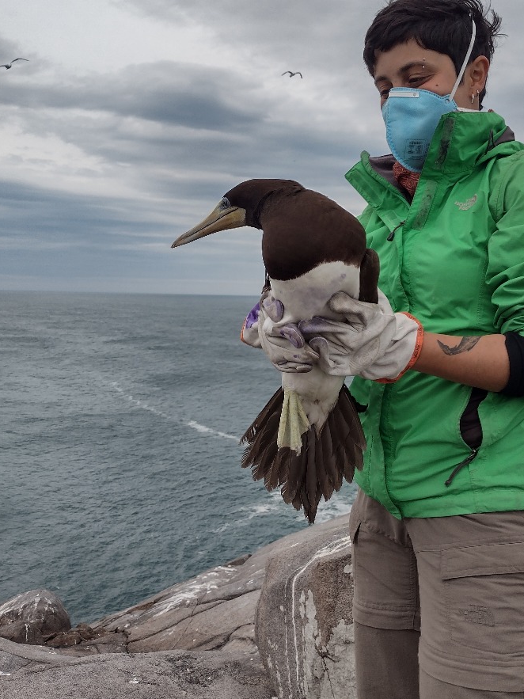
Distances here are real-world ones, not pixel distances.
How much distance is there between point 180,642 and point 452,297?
7968 mm

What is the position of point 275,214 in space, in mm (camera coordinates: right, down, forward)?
(52, -529, 2629)

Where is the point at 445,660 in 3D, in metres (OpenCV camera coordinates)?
(0.61, 1.03, 2.30)

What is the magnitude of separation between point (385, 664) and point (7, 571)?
71.3 ft

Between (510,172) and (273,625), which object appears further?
(273,625)

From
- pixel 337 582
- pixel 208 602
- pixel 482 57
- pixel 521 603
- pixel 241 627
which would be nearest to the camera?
pixel 521 603

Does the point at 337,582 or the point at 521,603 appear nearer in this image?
the point at 521,603

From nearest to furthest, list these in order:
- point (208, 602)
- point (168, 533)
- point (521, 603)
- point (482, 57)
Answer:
point (521, 603)
point (482, 57)
point (208, 602)
point (168, 533)

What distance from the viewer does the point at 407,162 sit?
109 inches

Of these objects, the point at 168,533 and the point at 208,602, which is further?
the point at 168,533

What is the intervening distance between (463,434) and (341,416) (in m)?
0.58

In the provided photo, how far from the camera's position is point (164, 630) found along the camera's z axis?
394 inches

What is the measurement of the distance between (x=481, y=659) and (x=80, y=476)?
32.7m

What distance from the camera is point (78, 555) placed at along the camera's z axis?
23.1 metres

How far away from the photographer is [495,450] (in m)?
2.36

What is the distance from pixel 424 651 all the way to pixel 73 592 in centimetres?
1959

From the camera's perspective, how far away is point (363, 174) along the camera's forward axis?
2.99m

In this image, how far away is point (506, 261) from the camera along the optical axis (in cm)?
224

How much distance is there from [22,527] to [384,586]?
25.5 m

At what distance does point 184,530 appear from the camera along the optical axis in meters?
24.6

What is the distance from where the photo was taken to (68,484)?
31.6m

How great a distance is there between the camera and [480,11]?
2.76 meters

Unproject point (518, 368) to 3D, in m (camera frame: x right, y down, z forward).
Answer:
(0.84, 0.06, 2.18)
